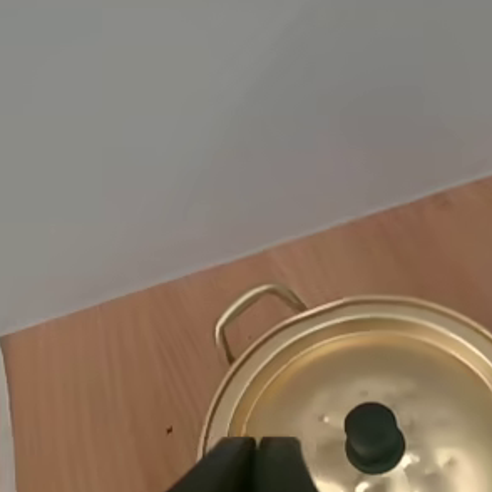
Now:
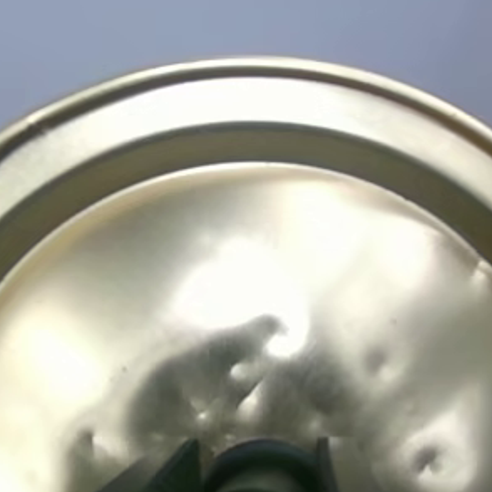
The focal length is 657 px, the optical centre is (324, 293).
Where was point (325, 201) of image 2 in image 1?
out of view
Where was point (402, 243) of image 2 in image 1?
out of view
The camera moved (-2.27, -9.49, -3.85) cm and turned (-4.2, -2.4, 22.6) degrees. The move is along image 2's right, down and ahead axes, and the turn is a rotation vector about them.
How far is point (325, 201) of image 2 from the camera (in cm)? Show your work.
In image 1: out of view, so can't triangulate
Depth by eye ≈ 15.2 cm
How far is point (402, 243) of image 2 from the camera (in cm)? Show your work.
In image 1: out of view, so can't triangulate
Depth by eye ≈ 15.3 cm
